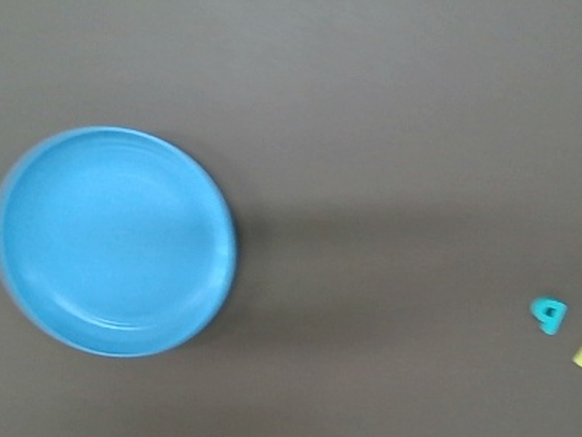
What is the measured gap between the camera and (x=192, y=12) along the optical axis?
0.460m

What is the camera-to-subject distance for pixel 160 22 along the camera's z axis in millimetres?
461

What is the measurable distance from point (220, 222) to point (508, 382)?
0.306 meters

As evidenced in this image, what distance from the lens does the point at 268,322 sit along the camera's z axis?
0.508m

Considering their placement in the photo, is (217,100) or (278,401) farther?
(278,401)

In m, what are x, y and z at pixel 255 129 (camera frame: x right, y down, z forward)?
(-0.030, -0.073, 0.477)

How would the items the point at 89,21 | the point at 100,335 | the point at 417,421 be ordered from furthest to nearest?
the point at 417,421 → the point at 100,335 → the point at 89,21

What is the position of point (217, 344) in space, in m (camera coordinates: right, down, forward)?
(-0.067, 0.115, 0.512)

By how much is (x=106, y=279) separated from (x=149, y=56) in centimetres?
19.2

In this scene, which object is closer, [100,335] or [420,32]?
[420,32]

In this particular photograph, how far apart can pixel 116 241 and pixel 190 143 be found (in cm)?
10.6

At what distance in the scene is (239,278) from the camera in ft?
1.642

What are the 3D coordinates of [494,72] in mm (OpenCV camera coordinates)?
(166, -119, 468)

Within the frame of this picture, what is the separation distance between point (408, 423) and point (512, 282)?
0.164 meters

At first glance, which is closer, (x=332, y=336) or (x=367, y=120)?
(x=367, y=120)

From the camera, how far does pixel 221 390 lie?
0.520 m

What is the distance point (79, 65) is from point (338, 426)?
0.392 m

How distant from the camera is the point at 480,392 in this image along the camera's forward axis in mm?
522

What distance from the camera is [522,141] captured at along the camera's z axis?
1.571ft

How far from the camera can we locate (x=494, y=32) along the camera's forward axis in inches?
18.21

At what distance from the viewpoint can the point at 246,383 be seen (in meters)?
0.519

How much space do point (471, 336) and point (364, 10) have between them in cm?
29.7

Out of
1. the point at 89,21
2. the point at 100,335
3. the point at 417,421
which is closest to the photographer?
the point at 89,21
